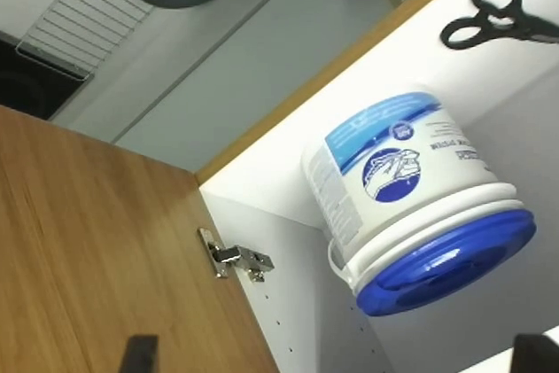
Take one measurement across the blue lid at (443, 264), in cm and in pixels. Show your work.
Real size ≈ 18.2 cm
Edge pixels: (360, 307), (533, 220)
Apparent size = √((533 − 360)² + (307 − 220)²) = 194 px
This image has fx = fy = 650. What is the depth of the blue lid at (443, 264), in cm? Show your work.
Depth = focal length × real size ÷ apparent size = 650 × 18.2 ÷ 194 = 61.0 cm
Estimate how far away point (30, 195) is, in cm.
48.6
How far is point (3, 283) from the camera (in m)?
0.42
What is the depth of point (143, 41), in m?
1.22
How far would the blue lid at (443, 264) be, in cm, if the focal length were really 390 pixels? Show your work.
Depth = focal length × real size ÷ apparent size = 390 × 18.2 ÷ 194 = 36.6 cm
